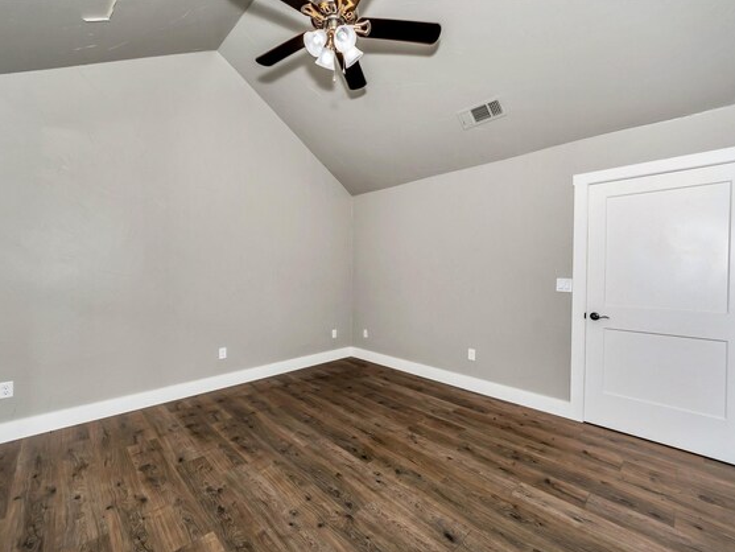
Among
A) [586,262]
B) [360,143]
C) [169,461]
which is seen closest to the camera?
[169,461]

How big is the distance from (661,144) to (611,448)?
235 centimetres

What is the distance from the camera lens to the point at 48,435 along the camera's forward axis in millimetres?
2674

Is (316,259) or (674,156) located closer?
(674,156)

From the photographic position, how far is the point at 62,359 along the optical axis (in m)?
2.79

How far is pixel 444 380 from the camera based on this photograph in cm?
402

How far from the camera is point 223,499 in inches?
77.4

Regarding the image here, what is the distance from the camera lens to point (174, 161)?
3.38m

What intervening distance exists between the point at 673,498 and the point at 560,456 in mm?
600

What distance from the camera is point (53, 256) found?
108 inches

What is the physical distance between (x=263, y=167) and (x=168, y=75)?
1.25m

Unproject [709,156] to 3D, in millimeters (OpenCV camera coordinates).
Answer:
(2408, -845, 2497)

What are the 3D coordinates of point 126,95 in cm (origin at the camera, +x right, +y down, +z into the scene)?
(-227, -169, 306)

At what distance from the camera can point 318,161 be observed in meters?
4.62

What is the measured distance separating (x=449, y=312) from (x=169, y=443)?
3.01 meters

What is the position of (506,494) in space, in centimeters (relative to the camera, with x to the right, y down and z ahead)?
(83, 132, 208)

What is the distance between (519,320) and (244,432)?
9.05 feet

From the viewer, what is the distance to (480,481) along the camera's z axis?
7.20 feet

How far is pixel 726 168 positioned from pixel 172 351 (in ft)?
15.9

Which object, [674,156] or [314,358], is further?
[314,358]

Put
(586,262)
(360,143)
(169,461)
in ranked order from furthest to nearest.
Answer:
(360,143) > (586,262) > (169,461)

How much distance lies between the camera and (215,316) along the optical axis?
3.69 meters

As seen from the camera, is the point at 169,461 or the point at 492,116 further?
the point at 492,116
